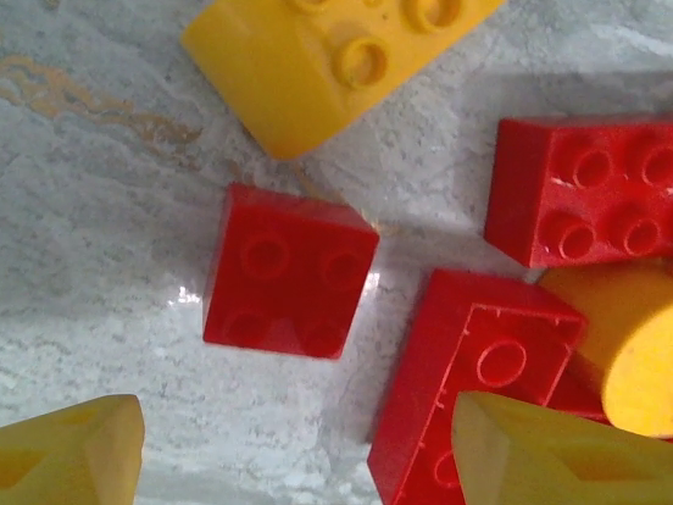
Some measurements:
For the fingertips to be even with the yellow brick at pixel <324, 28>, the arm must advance two centimetres.
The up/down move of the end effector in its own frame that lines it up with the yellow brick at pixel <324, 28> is seven centimetres up.
